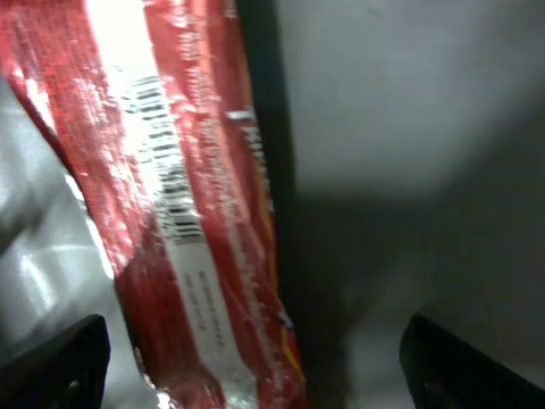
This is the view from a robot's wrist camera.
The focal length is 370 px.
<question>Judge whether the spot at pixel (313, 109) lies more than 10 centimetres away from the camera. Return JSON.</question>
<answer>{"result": false}</answer>
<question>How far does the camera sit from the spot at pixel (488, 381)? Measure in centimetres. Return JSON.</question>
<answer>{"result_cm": 6.4}</answer>
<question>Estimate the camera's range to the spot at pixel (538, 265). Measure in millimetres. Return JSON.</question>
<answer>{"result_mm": 88}</answer>
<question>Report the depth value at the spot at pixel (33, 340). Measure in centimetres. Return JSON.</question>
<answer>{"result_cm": 10.9}</answer>
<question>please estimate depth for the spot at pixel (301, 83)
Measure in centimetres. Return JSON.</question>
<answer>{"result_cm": 7.8}</answer>
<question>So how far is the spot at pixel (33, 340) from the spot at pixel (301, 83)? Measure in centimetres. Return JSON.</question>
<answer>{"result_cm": 10.9}</answer>
